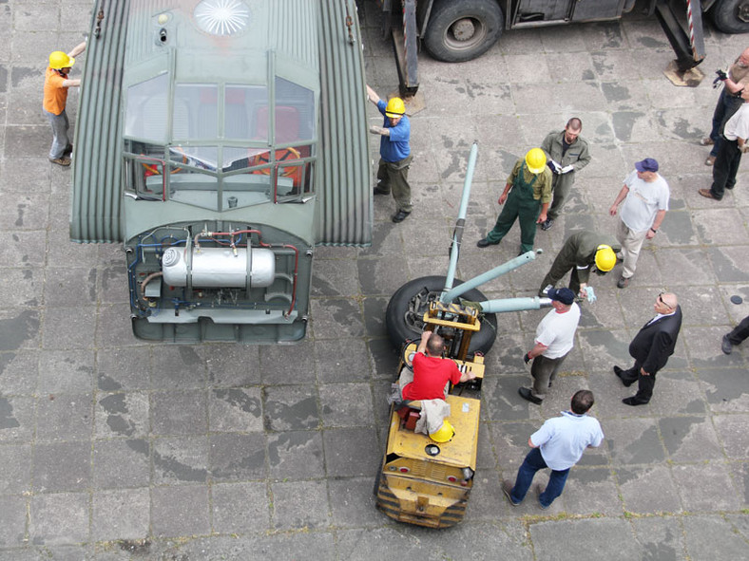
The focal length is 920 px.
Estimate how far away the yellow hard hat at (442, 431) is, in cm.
810.9
